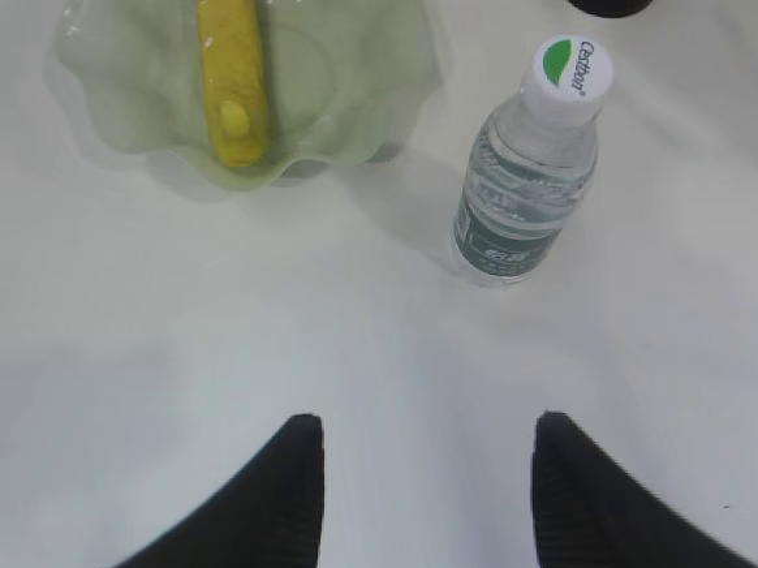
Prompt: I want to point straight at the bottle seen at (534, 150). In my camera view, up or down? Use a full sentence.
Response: As shown by the wrist cam, the gripper reaches the bottle seen at (534, 150) in aim by moving up.

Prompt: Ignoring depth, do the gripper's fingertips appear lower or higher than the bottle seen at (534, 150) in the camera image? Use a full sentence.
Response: In the camera image, the gripper's fingertips appear lower than the bottle seen at (534, 150).

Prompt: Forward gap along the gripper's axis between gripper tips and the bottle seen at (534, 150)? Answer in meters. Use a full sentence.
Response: The remaining forward travel before the fingers are even with the bottle seen at (534, 150) is 0.171 m.

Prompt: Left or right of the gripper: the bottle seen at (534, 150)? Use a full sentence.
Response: To center on the bottle seen at (534, 150), the arm must translate right.

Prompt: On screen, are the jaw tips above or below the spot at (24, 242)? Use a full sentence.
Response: In the photo, the jaw tips are below the spot at (24, 242).

